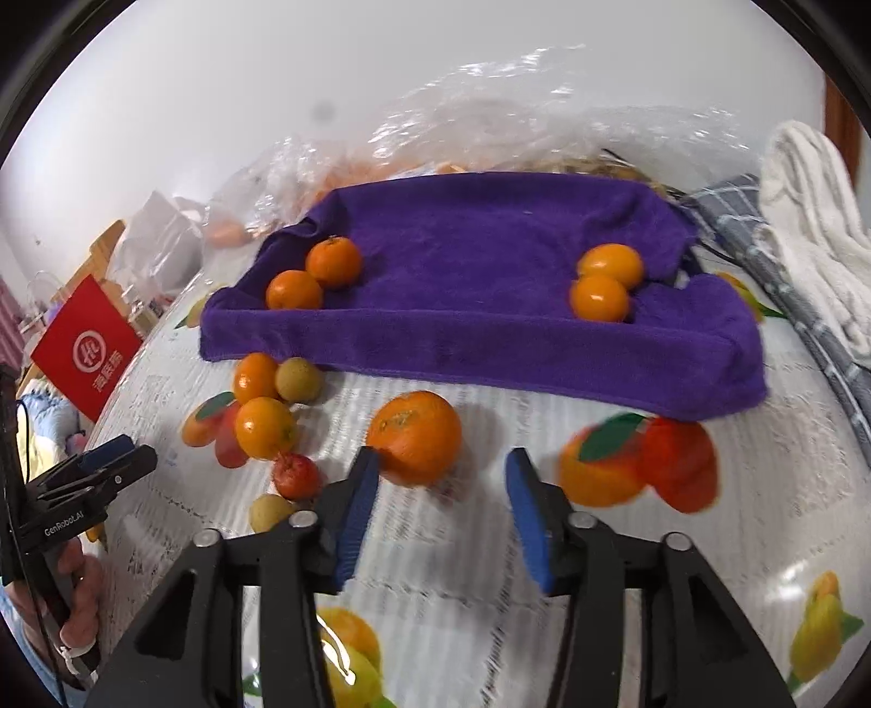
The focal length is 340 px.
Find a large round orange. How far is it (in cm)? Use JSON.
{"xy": [415, 433], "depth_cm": 11.4}
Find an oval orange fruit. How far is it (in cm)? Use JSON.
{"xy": [292, 288], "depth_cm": 20.1}
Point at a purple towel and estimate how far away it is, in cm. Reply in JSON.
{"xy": [461, 293], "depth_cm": 21.3}
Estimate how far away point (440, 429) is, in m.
0.118
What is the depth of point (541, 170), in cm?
27.4
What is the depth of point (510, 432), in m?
0.151
